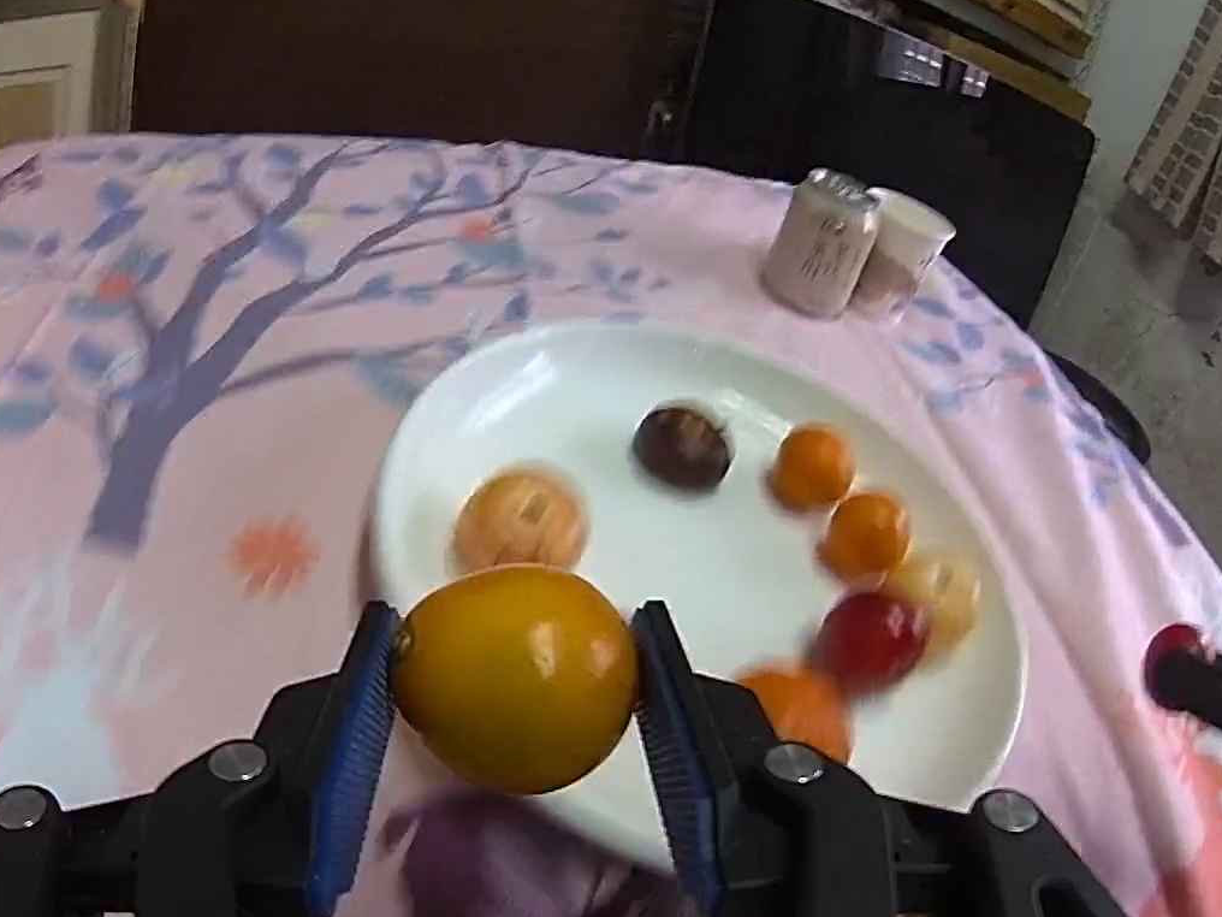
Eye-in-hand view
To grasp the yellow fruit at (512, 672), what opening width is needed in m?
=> Approximately 0.035 m
